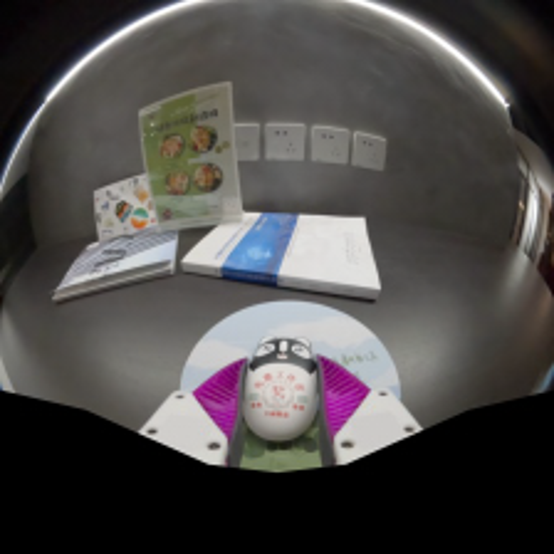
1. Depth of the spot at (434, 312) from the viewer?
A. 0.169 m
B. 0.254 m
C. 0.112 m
B
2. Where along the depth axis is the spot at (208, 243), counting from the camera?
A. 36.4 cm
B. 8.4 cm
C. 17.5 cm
A
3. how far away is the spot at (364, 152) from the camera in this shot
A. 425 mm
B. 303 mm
A
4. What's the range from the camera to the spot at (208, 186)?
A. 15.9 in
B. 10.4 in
A
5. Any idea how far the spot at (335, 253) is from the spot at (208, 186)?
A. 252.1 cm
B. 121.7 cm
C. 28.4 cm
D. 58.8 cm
C
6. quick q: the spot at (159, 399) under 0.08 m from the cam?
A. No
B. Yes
A
